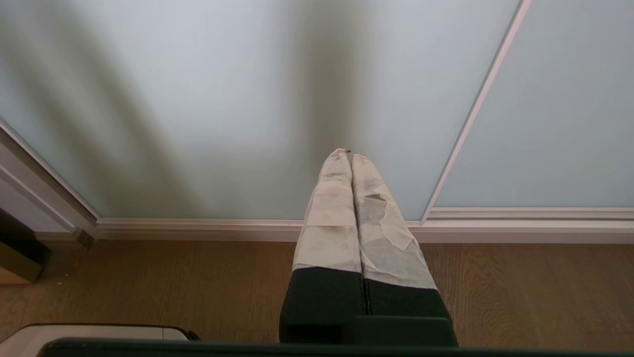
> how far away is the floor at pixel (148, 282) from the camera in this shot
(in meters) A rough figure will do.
It's roughly 0.77 meters from the lens.
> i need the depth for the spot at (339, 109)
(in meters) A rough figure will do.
Approximately 0.51 meters.
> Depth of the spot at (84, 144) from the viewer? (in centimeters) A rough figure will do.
Somewhere near 57 centimeters.
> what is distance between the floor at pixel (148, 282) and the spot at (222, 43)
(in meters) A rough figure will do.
Best guess: 0.62 meters.
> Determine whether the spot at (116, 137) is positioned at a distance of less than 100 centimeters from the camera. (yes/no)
yes
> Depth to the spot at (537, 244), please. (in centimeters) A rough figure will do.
Roughly 85 centimeters.
